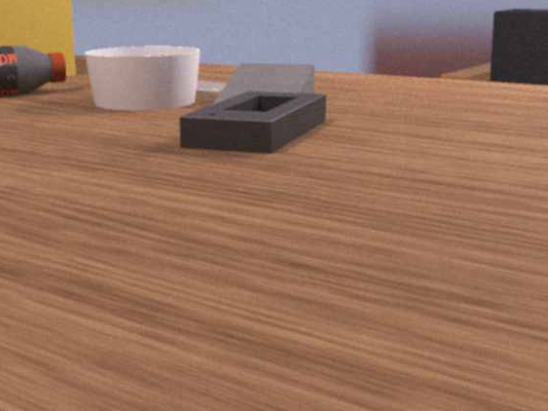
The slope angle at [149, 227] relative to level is 0 degrees.
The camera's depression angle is 16 degrees.
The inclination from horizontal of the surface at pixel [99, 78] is 82 degrees.
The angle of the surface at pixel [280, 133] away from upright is 0 degrees.
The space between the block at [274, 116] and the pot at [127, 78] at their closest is 8.2 cm.
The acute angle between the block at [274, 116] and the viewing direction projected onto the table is 19 degrees.
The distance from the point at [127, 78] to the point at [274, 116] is 20.7 cm.
